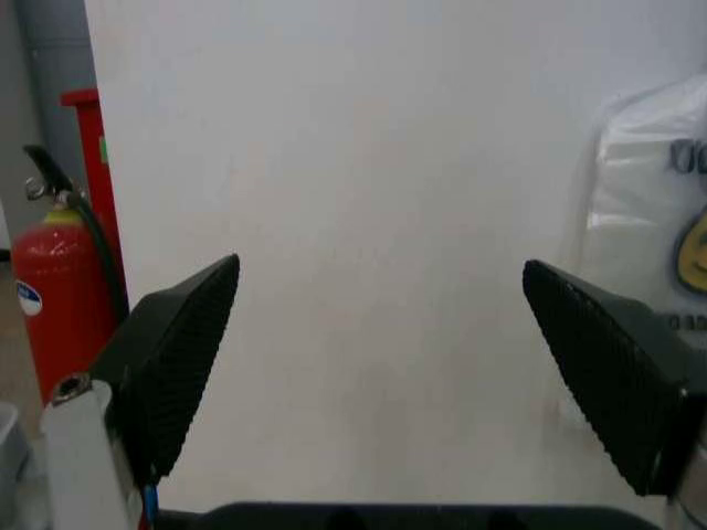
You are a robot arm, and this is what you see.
### Please tell me the depth of the bag located at 651,220 as seen from the camera. Measure in inches. Tell me briefly.
Looking through the camera, the bag located at 651,220 is about 16.2in away.

### Please tell me the depth of point 526,489 as seen from the camera. Measure in inches. Tell me briefly.
Looking through the camera, point 526,489 is about 21.2in away.

### Please tell me the depth of point 607,325 as seen from the camera. Measure in inches. Tell me briefly.
Looking through the camera, point 607,325 is about 3.4in away.

### Please tell me the depth of point 419,52 as seen from the camera. Measure in inches. Tell me briefly.
Looking through the camera, point 419,52 is about 17.2in away.

### Please tell me the depth of point 534,437 as seen from the camera. Measure in inches. Tell me briefly.
Looking through the camera, point 534,437 is about 20.5in away.

### Please tell me the depth of point 225,273 as seen from the camera. Measure in inches. Tell me briefly.
Looking through the camera, point 225,273 is about 4.5in away.

### Please tell me whether point 521,101 or point 350,311 is farther from the camera. Tell me briefly.
Of point 521,101 and point 350,311, the one farther from the camera is point 350,311.

### Quick check: how far is the bag located at 651,220 from point 225,273? Measure in inches. Tell me briefly.
Between the bag located at 651,220 and point 225,273, the distance is 19.3in.

